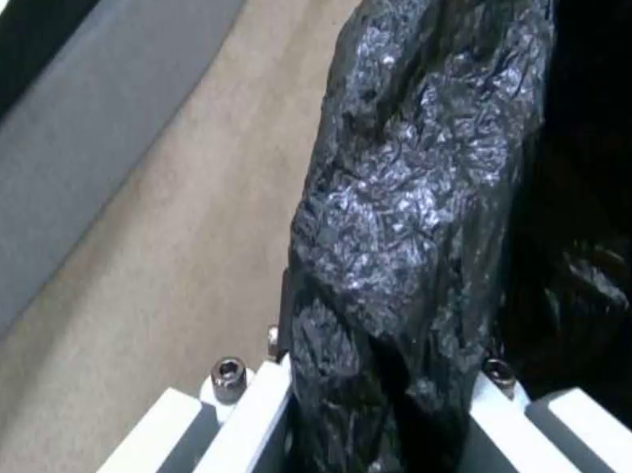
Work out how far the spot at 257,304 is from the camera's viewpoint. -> Approx. 20.4 inches
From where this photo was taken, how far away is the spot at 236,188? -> Approx. 23.9 inches
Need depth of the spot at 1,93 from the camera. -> Approx. 15.9 inches
